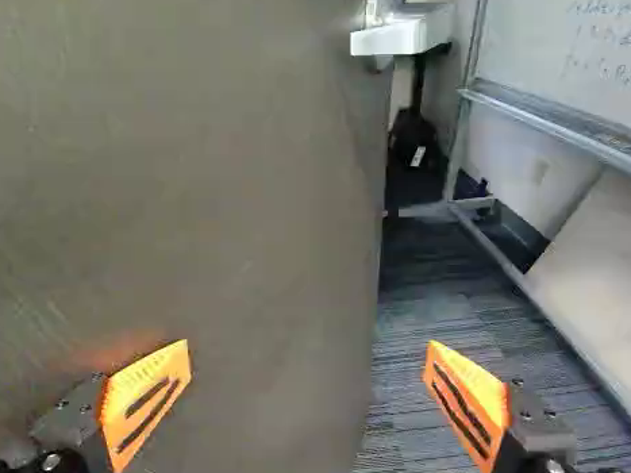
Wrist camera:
From where this photo was taken, how far away is pixel (519, 304)? Report lengths in cm. A rough figure will do. Don't use digits.
Answer: one hundred twenty-nine centimetres
From where this photo was taken, how far away is pixel (608, 331)? Report lengths in cm. A rough figure will do. Don't use digits.
Answer: one hundred one centimetres
From where this photo was taken, how far away is pixel (431, 338)? Report lengths in cm. A rough figure will do. Don't use digits.
Answer: one hundred eighteen centimetres
From where this photo was taken, how far away is pixel (570, 10)? Report lengths in cm. A rough figure will do. Don't use digits.
Answer: ninety-nine centimetres
